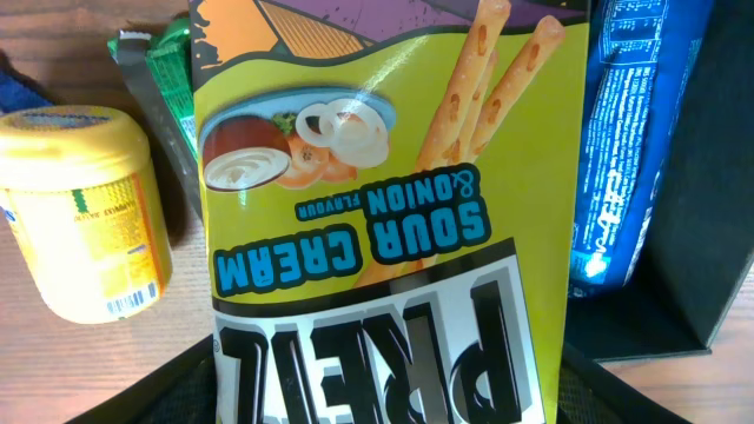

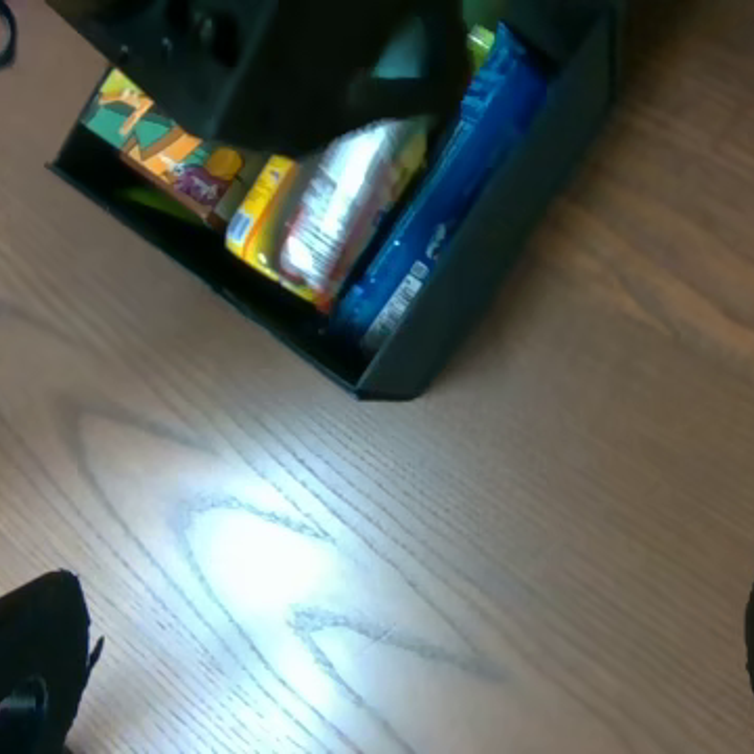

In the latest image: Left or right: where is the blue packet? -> Right.
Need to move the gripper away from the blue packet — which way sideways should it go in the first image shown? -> Left.
